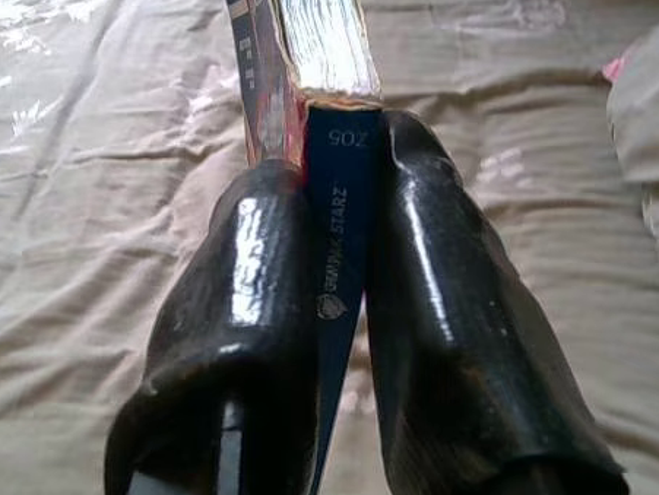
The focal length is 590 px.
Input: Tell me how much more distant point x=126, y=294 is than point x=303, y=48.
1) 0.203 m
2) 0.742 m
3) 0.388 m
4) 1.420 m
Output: 3)
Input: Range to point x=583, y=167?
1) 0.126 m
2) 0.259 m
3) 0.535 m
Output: 3)
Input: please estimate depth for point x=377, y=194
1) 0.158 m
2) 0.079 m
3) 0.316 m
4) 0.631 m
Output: 2)
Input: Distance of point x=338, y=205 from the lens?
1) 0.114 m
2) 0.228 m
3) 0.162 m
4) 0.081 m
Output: 4)
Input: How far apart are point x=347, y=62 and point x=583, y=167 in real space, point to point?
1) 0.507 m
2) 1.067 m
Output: 1)
